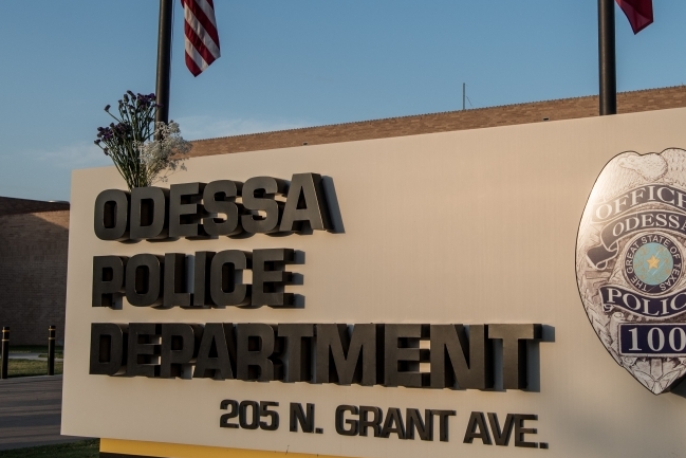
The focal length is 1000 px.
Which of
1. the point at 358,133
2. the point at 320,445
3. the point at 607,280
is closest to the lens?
the point at 607,280

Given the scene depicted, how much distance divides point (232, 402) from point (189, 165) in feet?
6.89

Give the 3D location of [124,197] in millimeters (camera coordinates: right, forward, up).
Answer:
(-1970, 9043, 287)

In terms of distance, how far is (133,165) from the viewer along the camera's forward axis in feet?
29.7

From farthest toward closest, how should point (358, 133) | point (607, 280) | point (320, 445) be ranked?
point (358, 133), point (320, 445), point (607, 280)

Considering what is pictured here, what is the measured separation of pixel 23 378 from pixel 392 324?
17661 mm

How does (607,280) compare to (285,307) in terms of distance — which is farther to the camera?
(285,307)

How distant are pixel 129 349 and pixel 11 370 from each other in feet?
59.3

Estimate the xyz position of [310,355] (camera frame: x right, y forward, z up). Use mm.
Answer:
(-258, 7922, -1003)

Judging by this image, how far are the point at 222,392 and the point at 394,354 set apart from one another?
175 cm

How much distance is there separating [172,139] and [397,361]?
121 inches

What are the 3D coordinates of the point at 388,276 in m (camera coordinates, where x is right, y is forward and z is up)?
(0.35, 7.59, -0.36)

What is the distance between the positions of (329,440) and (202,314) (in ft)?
5.43

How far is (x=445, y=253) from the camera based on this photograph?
7325 millimetres

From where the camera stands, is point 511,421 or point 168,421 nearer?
point 511,421

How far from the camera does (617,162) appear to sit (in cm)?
656

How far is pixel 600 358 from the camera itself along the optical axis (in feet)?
21.5

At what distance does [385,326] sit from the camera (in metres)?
7.48

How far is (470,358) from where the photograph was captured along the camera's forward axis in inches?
277

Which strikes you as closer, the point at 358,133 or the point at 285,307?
the point at 285,307

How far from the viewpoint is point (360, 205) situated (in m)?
7.79

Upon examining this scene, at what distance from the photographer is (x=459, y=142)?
24.1 feet

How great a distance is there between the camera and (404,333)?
290 inches
